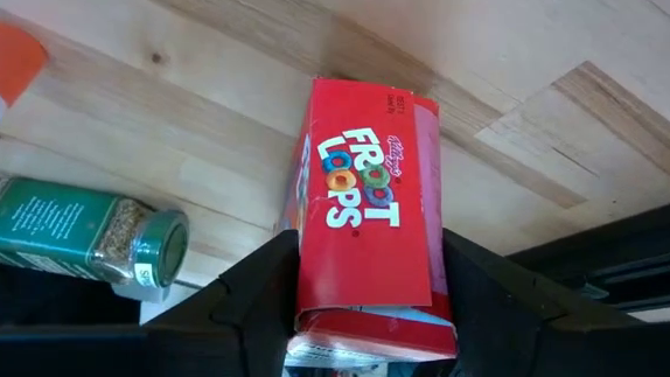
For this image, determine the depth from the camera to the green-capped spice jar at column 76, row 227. about 8 in
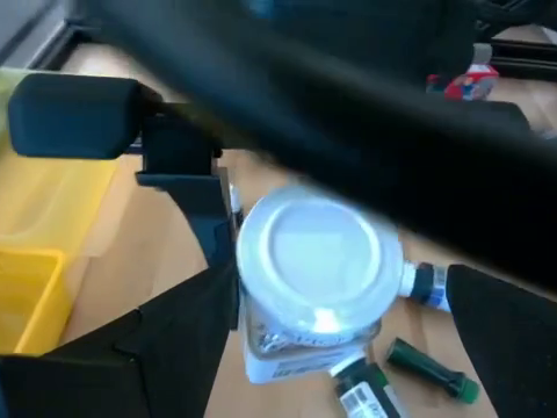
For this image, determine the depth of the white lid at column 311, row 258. about 4 in
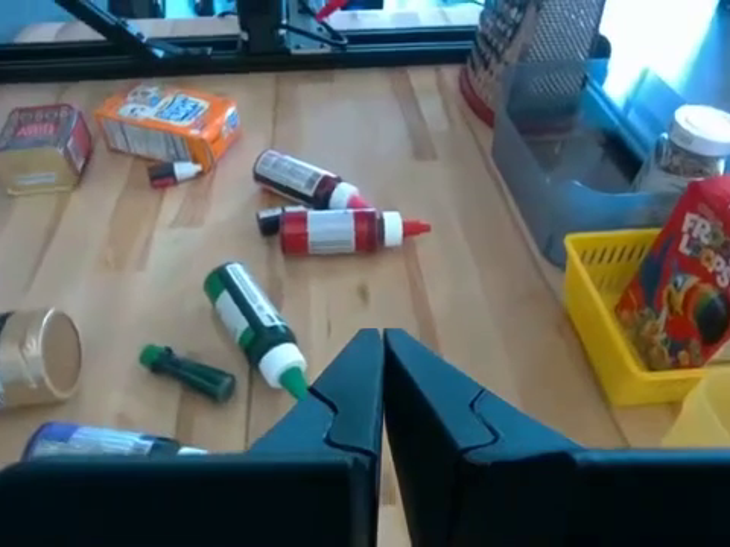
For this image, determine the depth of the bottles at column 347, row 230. about 15 in
